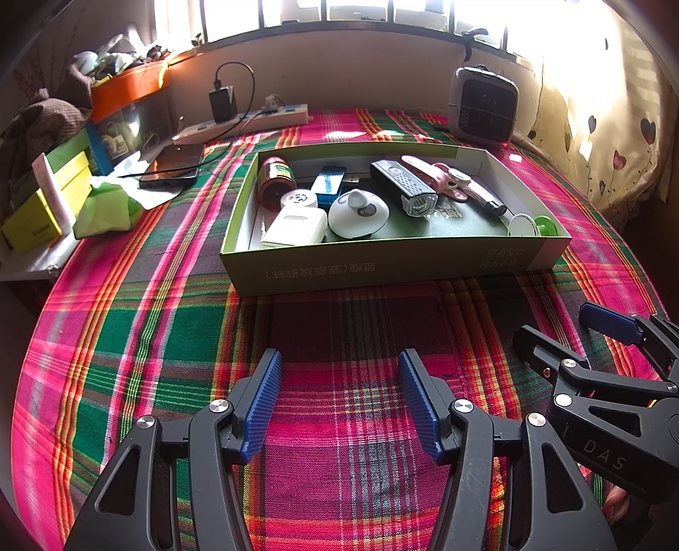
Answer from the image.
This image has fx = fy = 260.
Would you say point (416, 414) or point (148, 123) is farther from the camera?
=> Point (148, 123).
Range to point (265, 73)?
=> 16.2 in.
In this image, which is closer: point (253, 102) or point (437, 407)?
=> Point (437, 407).
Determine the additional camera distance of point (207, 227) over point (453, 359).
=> 3.0 in.
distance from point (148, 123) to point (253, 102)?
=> 9.9 in.
